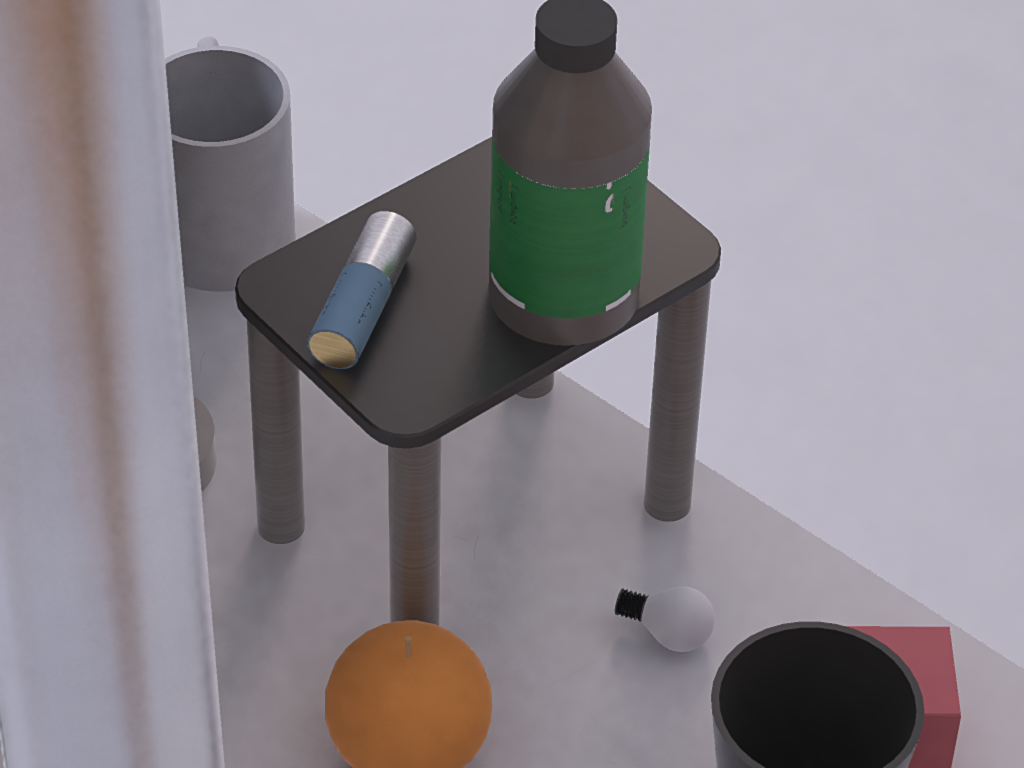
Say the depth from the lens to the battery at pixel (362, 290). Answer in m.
1.28 meters

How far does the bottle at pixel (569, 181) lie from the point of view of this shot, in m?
1.23 meters

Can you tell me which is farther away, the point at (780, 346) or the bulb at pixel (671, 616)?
The point at (780, 346)

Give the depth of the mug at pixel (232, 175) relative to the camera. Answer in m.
1.47 meters

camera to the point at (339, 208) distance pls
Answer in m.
2.59 meters

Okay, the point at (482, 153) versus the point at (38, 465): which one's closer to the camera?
The point at (38, 465)

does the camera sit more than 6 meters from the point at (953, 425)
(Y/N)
N

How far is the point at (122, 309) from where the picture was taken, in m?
0.79 meters

